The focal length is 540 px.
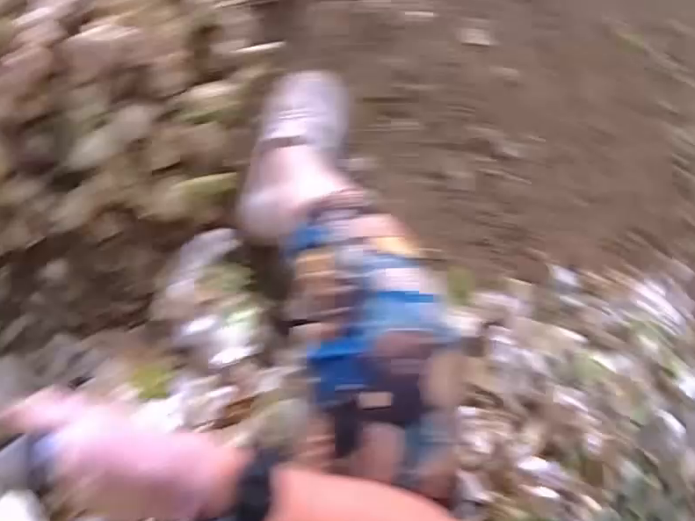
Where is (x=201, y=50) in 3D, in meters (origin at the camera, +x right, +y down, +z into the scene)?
(-0.170, -0.266, 0.624)

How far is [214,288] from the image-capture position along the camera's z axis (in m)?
0.603

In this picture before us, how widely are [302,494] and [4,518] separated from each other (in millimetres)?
155

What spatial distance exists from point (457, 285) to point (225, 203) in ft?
1.114

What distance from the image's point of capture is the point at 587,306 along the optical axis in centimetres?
77.2

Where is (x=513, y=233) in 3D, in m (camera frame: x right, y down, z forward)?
(0.246, -0.042, 0.768)

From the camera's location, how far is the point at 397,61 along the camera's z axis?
752mm

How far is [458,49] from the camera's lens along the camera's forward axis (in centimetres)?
77.3

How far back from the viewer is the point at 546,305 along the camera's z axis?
760mm

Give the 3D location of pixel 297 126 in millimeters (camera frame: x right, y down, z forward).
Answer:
(-56, -160, 631)

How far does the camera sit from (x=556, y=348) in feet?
2.403

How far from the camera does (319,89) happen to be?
663 millimetres

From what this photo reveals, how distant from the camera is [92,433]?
8.57 inches

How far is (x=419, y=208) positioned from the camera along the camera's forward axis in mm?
744
